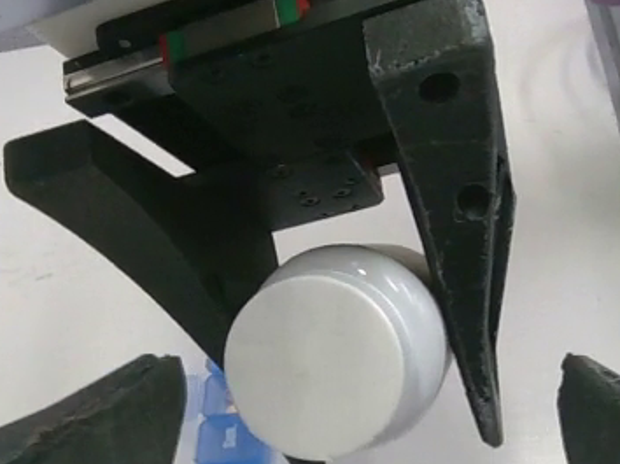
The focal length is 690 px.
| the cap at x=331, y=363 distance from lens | 140 mm |
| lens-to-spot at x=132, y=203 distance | 150 mm |
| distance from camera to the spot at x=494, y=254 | 160 mm |
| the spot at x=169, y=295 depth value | 170 mm |
